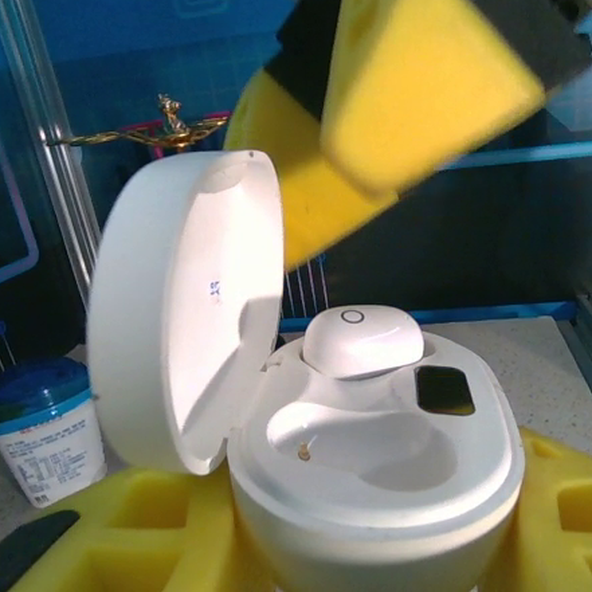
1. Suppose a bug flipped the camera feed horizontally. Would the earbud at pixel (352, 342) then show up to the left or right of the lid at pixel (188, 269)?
left
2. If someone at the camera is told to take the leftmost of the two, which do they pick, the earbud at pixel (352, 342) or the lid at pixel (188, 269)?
the lid
